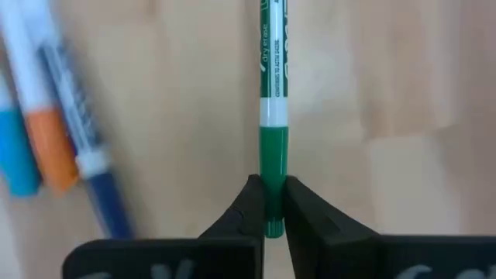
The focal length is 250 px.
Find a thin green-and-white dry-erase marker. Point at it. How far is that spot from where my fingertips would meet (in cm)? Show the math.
Where the fingertips would meet: at (273, 184), depth ≈ 10.9 cm
Thin green-and-white dry-erase marker: at (272, 92), depth ≈ 9.2 cm
Forward = object depth − fingertip depth = 9.2 − 10.9 = -1.7 cm
Right of the fingertips ≈ -0.2 cm
Down from the fingertips ≈ -3.6 cm
Straight-line distance = √(forward² + right² + down²) = √((-1.7)² + (-0.2)² + (-3.6)²) = 4.0 cm
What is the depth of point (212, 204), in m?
0.124
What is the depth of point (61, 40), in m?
0.114
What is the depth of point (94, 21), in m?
0.116
